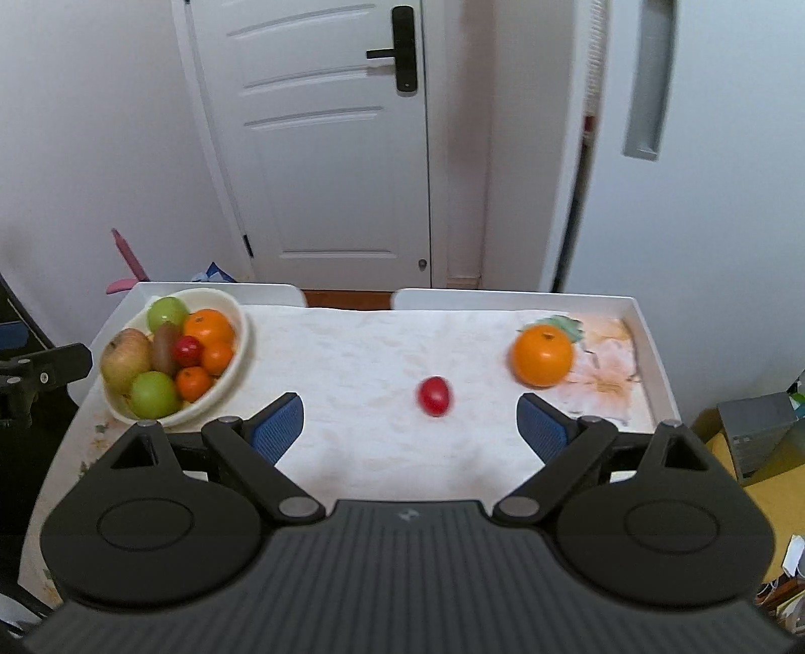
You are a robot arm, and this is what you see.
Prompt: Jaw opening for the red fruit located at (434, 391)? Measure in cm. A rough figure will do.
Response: 3 centimeters

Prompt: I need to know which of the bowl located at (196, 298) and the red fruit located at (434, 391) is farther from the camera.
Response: the bowl

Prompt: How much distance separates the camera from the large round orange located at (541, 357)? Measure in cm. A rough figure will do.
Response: 32 centimeters

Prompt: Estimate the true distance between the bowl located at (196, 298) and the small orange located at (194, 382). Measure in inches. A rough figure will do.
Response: 5 inches

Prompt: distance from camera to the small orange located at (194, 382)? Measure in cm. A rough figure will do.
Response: 32 centimeters

